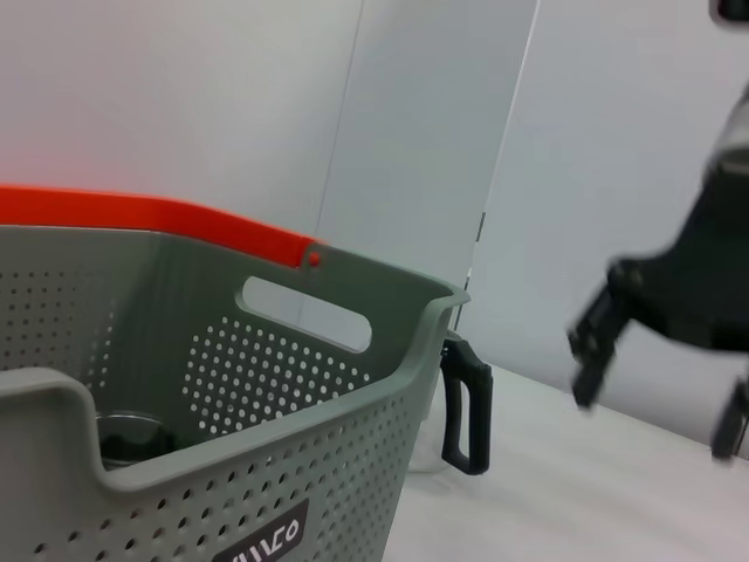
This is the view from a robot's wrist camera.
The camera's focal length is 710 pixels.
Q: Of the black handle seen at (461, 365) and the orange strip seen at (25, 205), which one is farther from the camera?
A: The black handle.
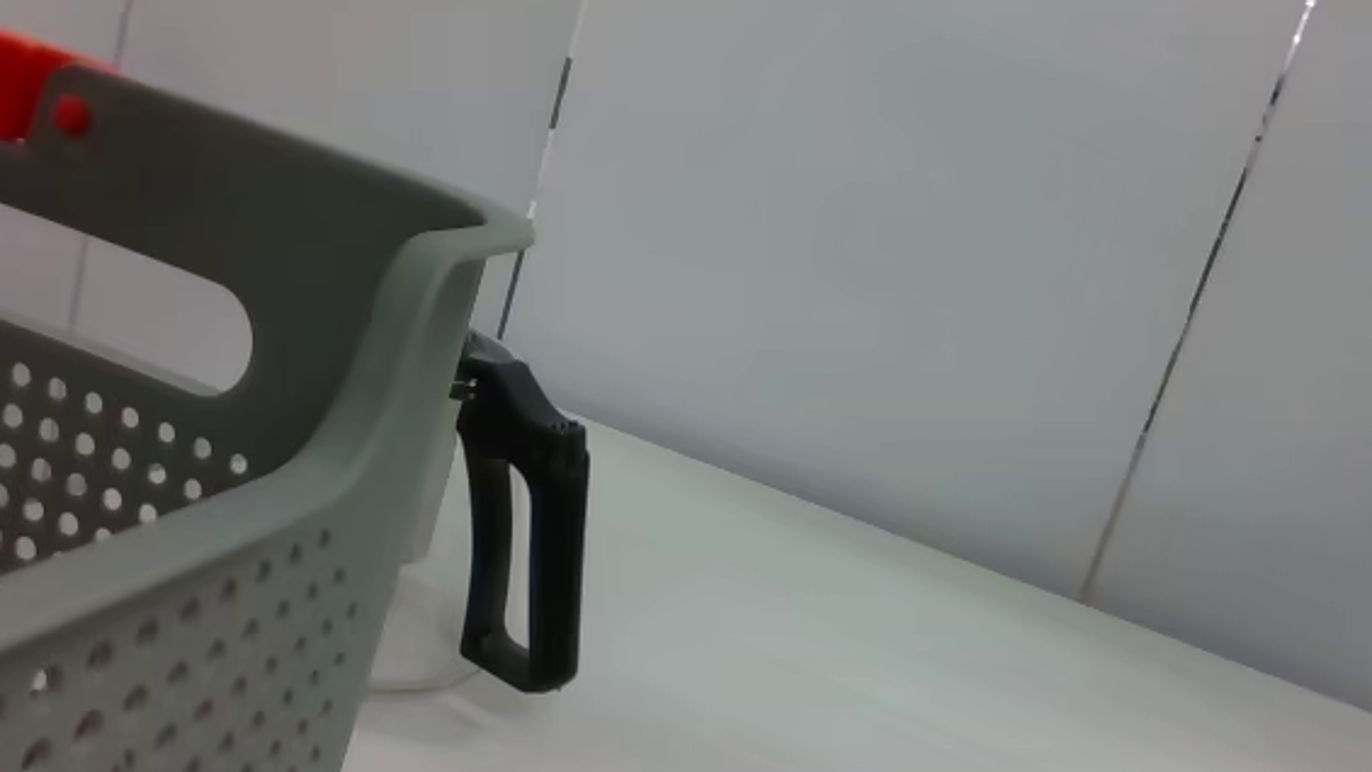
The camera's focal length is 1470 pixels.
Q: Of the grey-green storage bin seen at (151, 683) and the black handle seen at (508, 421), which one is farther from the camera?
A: The black handle.
